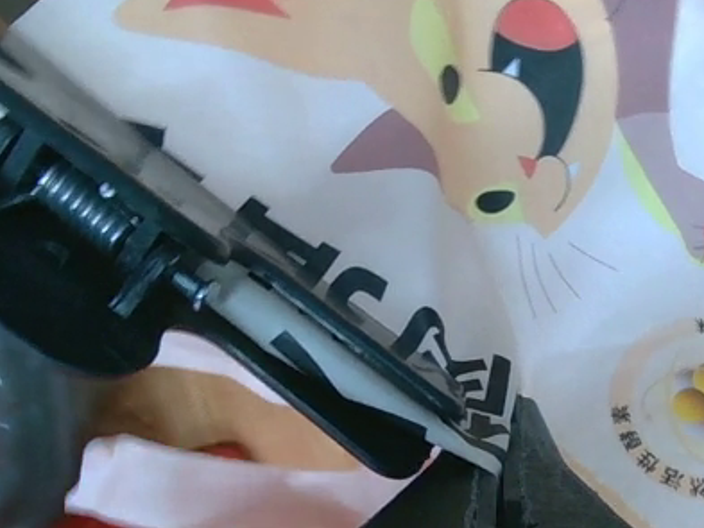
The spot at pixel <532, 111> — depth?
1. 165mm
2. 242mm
1
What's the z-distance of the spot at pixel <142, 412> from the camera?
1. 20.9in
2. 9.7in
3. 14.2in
3
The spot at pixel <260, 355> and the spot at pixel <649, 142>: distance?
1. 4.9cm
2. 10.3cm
2
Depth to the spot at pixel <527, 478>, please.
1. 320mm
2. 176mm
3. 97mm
3
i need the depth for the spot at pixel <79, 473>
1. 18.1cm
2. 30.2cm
2
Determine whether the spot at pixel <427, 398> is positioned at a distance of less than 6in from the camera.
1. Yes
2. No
1
